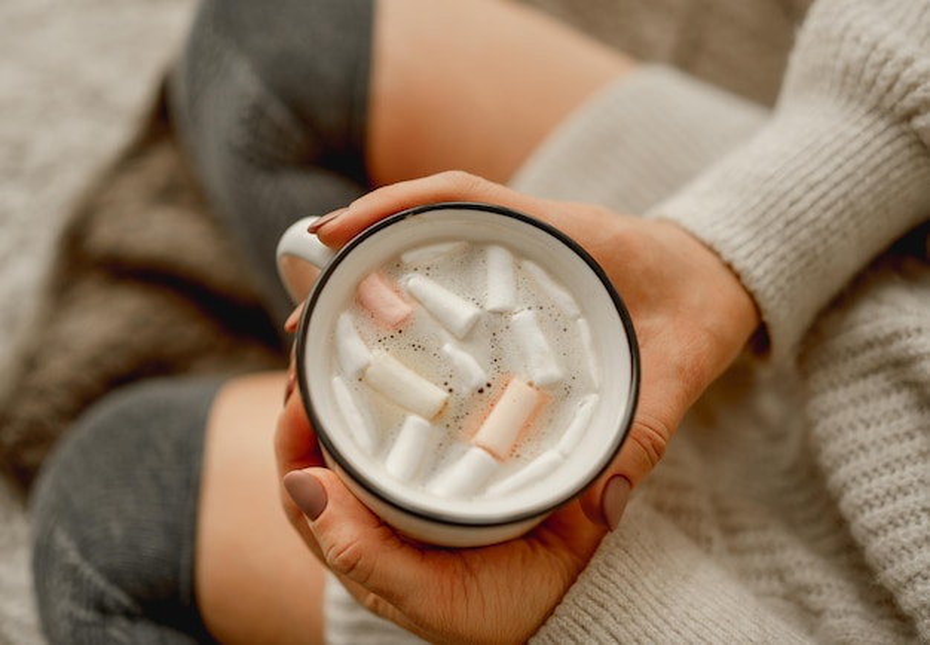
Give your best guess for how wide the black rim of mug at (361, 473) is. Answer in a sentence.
I'd estimate 8.6 cm.

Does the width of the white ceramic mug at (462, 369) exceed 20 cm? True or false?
false

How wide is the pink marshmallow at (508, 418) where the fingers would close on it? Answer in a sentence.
I'd estimate 1.0 cm.

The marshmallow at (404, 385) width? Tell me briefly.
0.9 cm, roughly.

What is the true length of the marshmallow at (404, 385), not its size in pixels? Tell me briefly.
Somewhere around 2.2 cm.

